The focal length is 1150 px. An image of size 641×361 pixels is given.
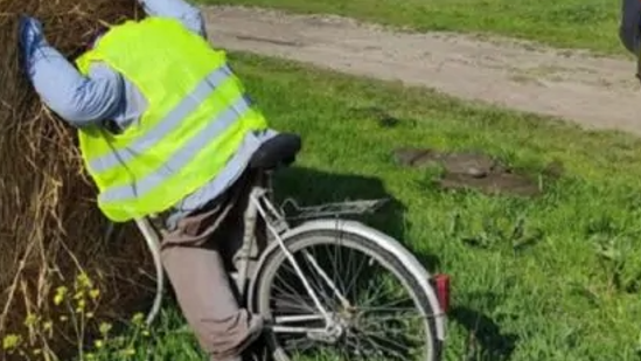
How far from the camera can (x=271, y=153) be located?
3.91 meters

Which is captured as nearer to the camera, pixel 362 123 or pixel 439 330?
pixel 439 330

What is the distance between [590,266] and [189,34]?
234 cm

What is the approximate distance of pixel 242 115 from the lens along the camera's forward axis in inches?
157

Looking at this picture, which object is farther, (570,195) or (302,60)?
(302,60)

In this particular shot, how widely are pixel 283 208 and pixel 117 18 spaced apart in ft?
3.36

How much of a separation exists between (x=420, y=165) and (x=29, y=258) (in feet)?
10.6

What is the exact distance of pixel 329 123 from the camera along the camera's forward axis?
7.85 m

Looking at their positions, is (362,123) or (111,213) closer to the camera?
(111,213)

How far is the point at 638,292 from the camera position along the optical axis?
5149mm

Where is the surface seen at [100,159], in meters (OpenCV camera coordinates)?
(-0.79, -0.08, 4.16)

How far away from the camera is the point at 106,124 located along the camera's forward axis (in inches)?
159

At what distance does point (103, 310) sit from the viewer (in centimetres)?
462

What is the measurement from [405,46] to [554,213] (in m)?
5.65

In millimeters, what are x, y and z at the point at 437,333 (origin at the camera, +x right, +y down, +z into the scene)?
(389, 510, 3849)

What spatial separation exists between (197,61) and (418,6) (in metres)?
10.7

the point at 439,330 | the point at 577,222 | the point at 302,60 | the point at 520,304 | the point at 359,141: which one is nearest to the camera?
the point at 439,330

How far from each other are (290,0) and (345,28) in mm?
2428

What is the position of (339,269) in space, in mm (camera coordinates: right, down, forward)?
(66, 316, 4106)

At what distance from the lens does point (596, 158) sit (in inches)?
294

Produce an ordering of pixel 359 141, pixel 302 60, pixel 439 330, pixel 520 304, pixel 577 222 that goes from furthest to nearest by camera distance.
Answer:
pixel 302 60 > pixel 359 141 > pixel 577 222 > pixel 520 304 > pixel 439 330

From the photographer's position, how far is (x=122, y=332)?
4602mm

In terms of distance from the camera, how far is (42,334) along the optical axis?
4.32 m
